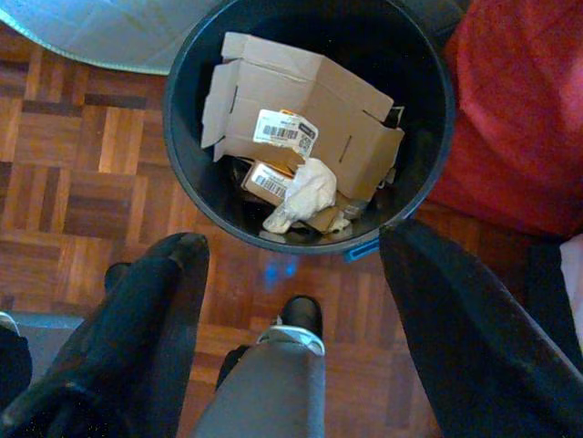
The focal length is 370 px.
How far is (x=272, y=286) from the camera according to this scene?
0.658m

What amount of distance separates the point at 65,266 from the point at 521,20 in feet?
2.514

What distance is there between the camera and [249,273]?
662mm

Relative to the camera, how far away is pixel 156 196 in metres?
0.686

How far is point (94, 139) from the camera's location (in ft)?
2.302

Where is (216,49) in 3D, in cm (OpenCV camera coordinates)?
(-8.4, -19.3, 41.7)

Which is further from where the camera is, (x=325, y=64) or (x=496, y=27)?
(x=325, y=64)

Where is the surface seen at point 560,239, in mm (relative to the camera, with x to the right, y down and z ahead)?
(410, 32, 547)

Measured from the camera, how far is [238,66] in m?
0.442

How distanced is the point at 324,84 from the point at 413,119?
0.397 feet

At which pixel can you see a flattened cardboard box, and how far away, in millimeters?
(301,127), 521 millimeters

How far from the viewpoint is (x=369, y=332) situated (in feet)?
2.100

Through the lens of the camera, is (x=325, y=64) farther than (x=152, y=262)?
Yes

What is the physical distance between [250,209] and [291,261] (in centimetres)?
20.4

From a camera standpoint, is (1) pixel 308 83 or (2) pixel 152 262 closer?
(2) pixel 152 262

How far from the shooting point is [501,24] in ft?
0.955

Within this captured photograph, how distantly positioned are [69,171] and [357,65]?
22.52 inches

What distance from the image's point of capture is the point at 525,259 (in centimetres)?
62.5
